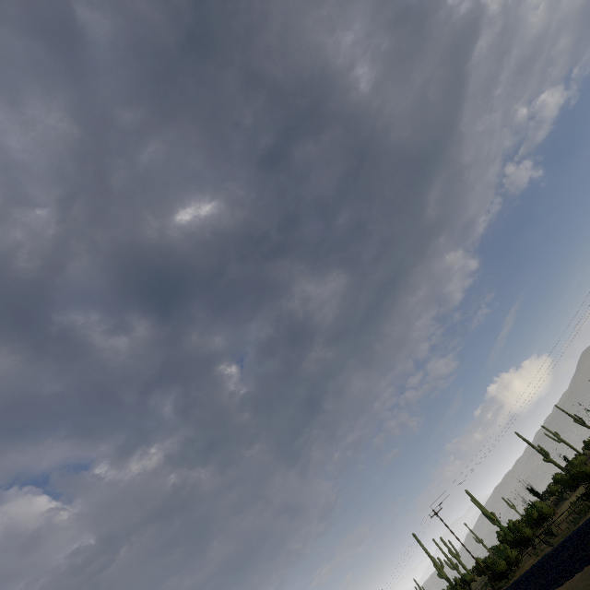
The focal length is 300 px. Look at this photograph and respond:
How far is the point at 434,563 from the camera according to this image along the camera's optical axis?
54844 millimetres

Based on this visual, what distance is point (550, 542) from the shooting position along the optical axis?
961 inches

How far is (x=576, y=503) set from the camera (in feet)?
89.5

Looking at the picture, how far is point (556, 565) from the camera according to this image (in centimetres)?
1942

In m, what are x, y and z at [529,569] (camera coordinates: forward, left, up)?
(25.14, -19.99, -23.37)

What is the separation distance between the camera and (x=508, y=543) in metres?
40.1

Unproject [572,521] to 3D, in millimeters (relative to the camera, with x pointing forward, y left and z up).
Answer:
(23578, -22215, -18089)

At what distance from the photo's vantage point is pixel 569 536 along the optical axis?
22406 mm

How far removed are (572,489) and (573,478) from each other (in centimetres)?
129

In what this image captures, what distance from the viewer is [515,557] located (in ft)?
97.0

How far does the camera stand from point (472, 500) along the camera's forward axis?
160 ft

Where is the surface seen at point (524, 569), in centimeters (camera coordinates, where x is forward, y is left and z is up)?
(2725, -2116, -2533)

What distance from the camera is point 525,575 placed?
24484 mm

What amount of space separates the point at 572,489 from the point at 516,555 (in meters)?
12.9
